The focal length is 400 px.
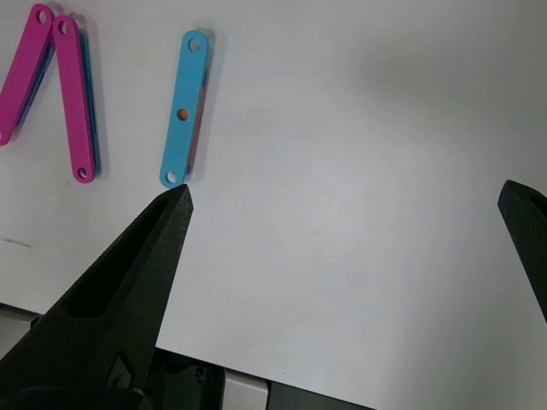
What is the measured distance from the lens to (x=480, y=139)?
262 mm

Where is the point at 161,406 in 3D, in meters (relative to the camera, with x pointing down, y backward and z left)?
(0.247, -0.500, 0.136)

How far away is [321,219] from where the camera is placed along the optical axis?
12.22 inches

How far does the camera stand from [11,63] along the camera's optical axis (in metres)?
0.361

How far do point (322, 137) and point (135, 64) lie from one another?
0.517 feet

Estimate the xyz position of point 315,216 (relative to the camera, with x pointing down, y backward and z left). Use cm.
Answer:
(0.9, -31.2, -3.4)

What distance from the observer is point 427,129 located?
27.1 centimetres

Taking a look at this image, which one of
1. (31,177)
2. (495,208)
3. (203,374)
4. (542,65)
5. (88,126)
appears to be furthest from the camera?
(203,374)

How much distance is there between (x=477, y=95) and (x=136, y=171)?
0.272 metres

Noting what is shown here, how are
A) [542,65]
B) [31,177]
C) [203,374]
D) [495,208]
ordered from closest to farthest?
[542,65] → [495,208] → [31,177] → [203,374]

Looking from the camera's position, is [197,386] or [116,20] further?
[197,386]

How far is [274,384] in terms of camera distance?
43.9 centimetres

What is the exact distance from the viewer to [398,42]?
264 mm

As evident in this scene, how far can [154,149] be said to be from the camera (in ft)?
1.118

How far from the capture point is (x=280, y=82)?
0.966 feet

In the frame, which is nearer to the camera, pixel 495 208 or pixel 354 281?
pixel 495 208

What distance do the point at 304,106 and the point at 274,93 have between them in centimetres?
2.4

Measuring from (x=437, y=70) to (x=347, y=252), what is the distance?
14.7cm

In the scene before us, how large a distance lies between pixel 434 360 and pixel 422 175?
0.153 metres

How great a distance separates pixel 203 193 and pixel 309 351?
162 mm

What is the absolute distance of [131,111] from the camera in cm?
33.8

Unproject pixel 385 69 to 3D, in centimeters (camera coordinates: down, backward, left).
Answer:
(-9.3, -27.0, -7.7)
